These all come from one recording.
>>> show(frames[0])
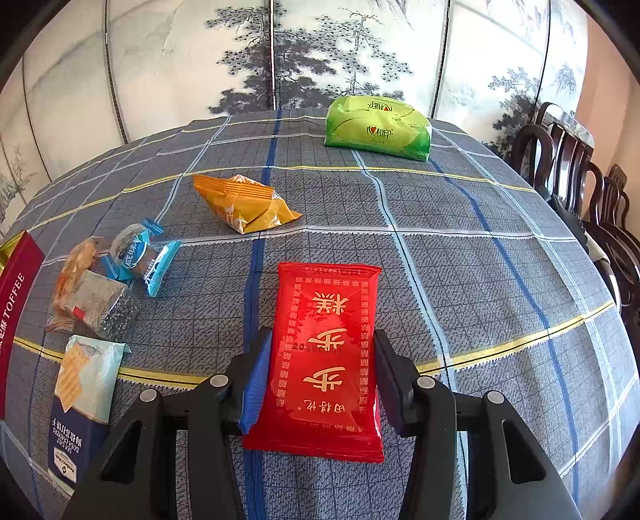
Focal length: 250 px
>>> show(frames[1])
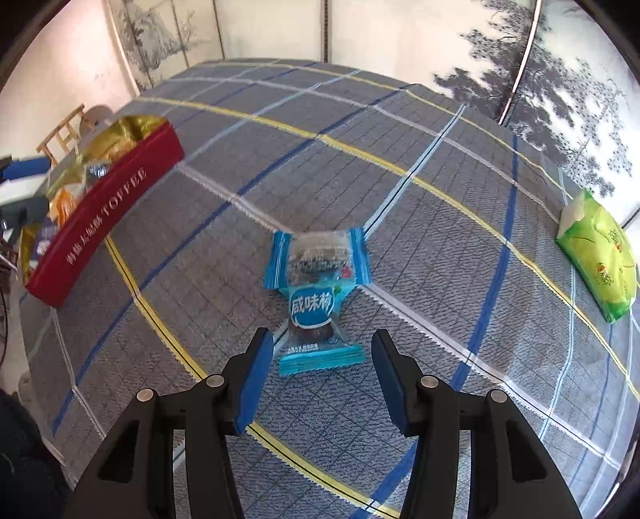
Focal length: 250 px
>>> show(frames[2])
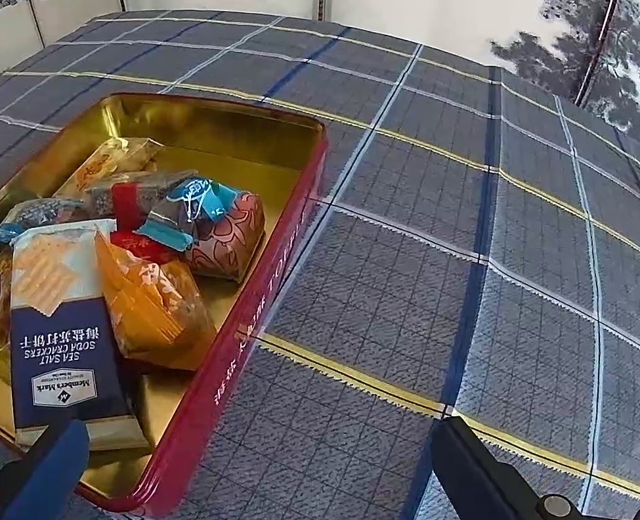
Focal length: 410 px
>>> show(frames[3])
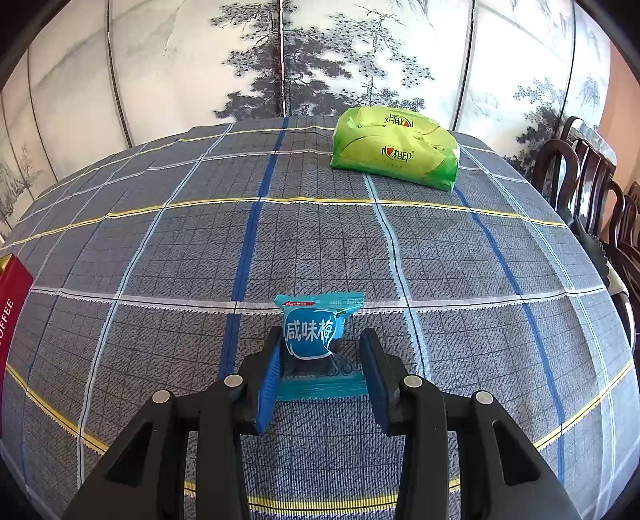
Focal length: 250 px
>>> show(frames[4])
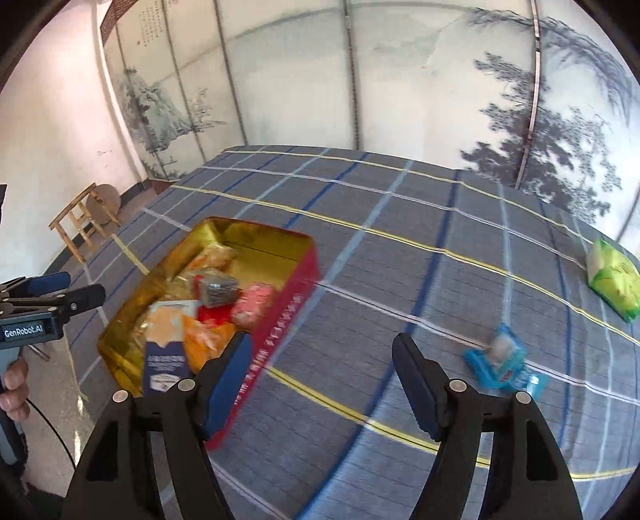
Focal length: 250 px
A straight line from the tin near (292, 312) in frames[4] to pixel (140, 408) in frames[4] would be 7 inches long.
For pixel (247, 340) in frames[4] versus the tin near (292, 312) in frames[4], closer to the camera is pixel (247, 340) in frames[4].
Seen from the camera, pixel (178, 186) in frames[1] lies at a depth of 8 inches.
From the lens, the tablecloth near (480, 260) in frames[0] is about 7 inches away.
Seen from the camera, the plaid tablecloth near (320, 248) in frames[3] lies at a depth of 7 inches.
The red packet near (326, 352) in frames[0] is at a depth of 4 inches.
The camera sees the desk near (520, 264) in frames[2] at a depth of 10 inches.
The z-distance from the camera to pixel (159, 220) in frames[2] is 8 inches.
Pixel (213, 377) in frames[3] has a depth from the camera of 4 inches.
